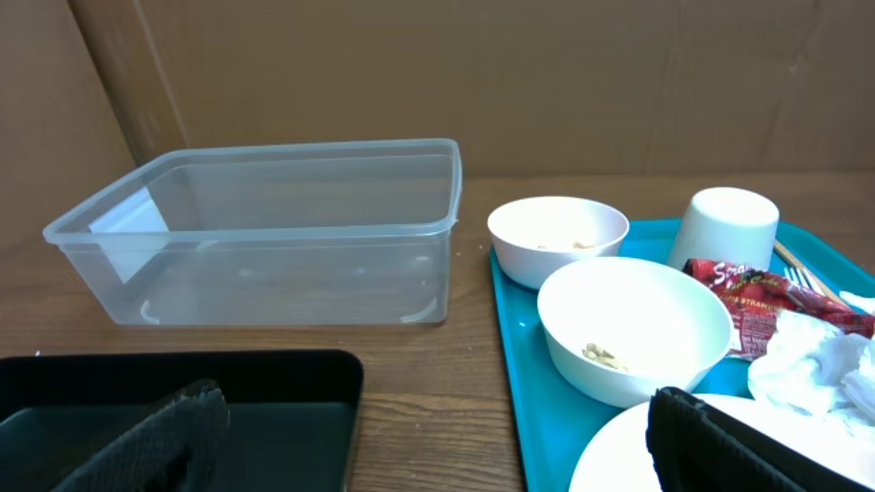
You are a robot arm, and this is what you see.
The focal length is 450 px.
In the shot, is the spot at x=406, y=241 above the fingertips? Yes
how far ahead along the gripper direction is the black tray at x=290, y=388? About 15.3 cm
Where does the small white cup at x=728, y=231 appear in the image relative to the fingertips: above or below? Above
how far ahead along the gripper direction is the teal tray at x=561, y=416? About 13.5 cm
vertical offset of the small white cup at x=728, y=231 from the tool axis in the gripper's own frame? Down by 5.8 cm
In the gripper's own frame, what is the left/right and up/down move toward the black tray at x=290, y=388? Left by 9.9 cm; down by 14.2 cm
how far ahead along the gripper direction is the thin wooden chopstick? About 28.7 cm
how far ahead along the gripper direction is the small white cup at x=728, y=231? About 22.2 cm
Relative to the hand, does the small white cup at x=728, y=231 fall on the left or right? Right
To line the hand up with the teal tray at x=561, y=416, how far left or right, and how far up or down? Right by 7.8 cm; down by 14.8 cm
